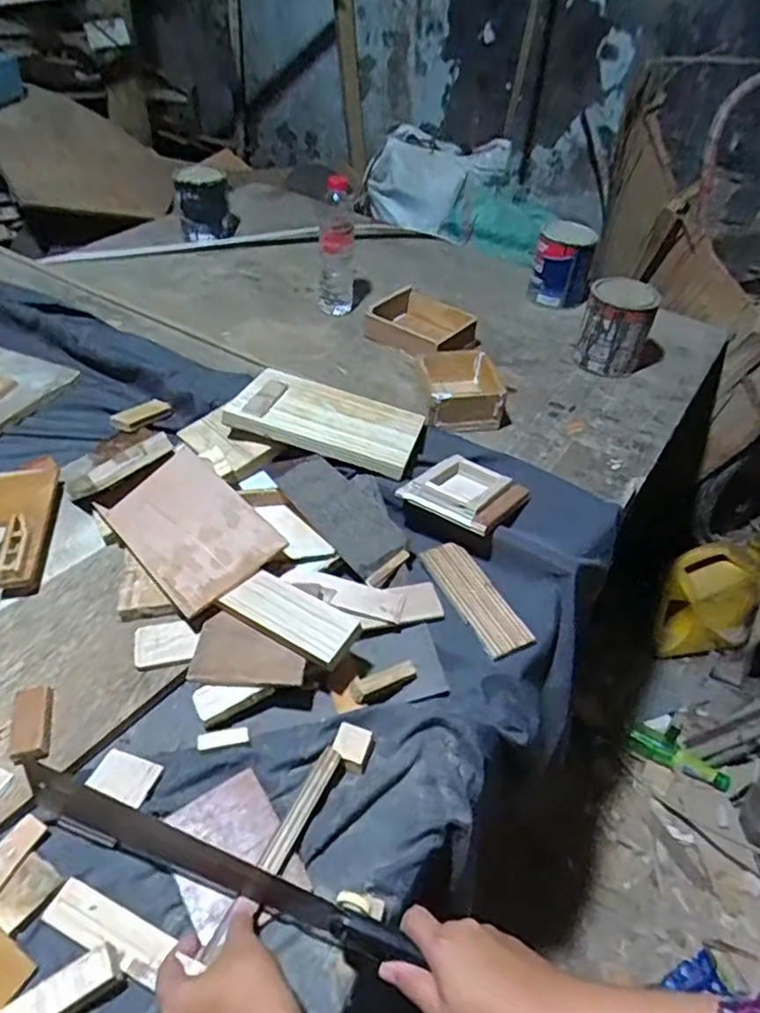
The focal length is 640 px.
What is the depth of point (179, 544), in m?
0.680
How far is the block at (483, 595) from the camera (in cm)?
69.8
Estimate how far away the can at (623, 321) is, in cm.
106.1
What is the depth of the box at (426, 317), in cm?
109.0
